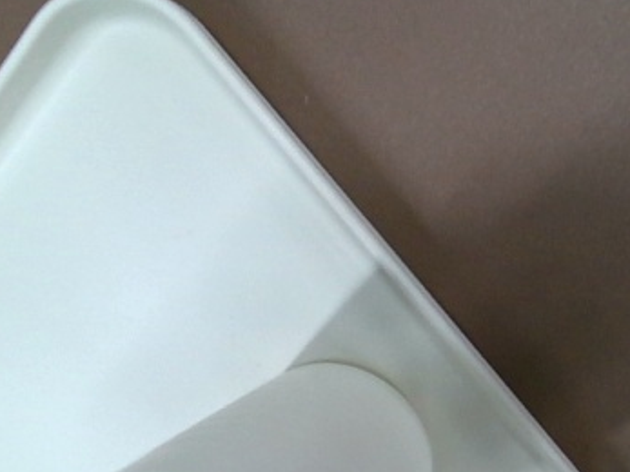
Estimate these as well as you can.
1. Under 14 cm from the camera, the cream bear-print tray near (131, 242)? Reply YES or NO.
NO.
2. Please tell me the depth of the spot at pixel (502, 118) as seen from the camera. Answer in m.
0.174 m.
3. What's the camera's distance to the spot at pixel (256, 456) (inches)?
About 5.3 in from the camera.
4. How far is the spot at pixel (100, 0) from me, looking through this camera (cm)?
Estimated at 20.0 cm.
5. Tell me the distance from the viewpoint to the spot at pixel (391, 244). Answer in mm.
Around 192 mm.
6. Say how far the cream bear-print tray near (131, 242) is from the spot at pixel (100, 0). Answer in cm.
Approximately 6.6 cm.
